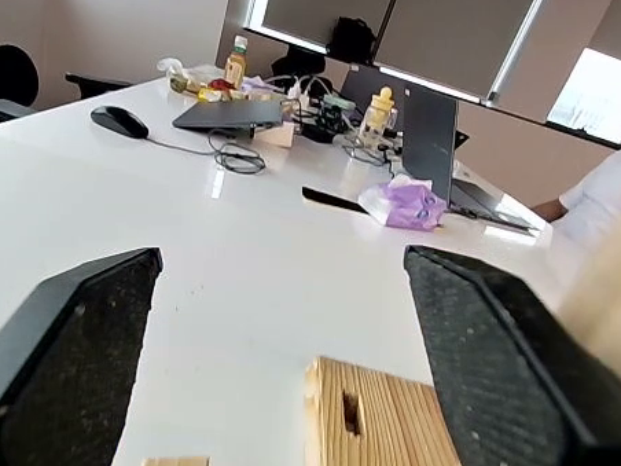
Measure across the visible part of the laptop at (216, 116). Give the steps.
Physical span ≈ 22.6 cm
Edge pixels: (180, 116), (282, 116)
Apparent span = 282 - 180 = 102 px
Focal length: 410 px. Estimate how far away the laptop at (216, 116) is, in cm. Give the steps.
Depth = focal length · physical span / apparent span = 410 · 22.6 / 102 = 90.8 cm
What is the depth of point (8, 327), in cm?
6.1
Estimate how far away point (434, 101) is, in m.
0.950
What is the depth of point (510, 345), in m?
0.060
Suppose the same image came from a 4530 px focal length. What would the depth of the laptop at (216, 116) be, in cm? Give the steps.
Depth = focal length · physical span / apparent span = 4530 · 22.6 / 102 = 1003.7 cm
